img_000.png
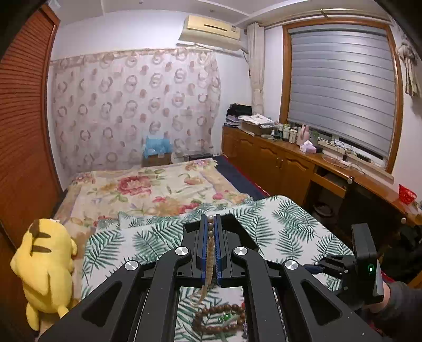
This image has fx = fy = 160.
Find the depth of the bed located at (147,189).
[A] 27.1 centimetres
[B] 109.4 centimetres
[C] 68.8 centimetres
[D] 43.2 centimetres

B

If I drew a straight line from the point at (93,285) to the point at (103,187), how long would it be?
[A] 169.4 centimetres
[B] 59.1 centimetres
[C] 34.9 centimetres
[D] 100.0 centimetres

D

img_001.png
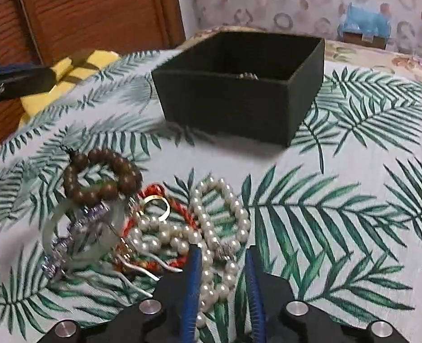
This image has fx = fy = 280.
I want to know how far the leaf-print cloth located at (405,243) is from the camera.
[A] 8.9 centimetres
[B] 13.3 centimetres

B

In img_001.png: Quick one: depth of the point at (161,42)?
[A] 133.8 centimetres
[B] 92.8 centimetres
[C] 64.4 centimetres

A

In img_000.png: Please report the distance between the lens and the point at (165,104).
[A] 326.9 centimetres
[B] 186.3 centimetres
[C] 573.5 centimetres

B

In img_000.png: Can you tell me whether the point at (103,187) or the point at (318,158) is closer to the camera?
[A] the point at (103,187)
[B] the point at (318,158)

A

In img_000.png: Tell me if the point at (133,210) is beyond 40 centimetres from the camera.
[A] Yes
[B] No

A

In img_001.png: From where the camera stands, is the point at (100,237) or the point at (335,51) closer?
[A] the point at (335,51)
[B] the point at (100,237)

B

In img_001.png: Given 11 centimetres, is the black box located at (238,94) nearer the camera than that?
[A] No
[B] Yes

A

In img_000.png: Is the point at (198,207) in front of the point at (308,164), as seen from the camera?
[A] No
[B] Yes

B

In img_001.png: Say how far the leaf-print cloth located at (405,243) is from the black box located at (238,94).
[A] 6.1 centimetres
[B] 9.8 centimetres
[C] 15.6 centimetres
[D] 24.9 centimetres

C

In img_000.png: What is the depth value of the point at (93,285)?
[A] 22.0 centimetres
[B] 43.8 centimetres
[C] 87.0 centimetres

A

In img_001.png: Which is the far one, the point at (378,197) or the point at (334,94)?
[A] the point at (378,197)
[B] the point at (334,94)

B

